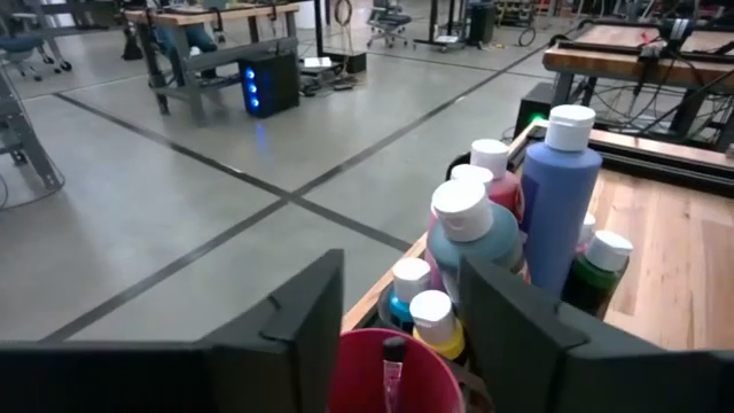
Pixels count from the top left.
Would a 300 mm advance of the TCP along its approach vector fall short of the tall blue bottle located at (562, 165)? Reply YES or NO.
NO

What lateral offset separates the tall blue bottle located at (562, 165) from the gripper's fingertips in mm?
Right: 117 mm

